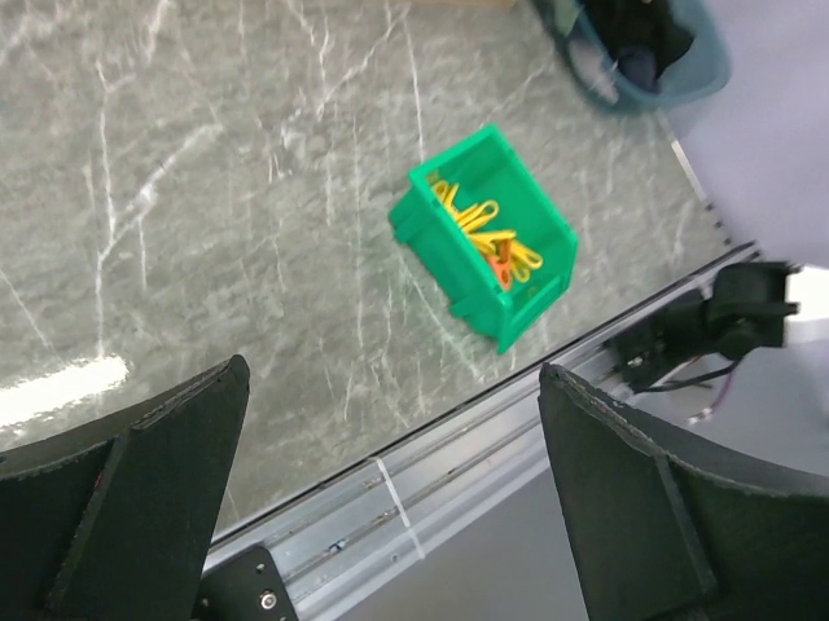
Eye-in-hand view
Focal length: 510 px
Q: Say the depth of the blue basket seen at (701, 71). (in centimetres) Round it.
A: Approximately 71 centimetres.
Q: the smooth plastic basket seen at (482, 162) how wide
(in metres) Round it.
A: 0.13 metres, roughly.
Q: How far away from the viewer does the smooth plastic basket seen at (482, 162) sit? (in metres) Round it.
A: The depth is 0.50 metres.
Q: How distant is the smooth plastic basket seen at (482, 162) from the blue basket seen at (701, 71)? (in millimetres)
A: 448 millimetres or so.
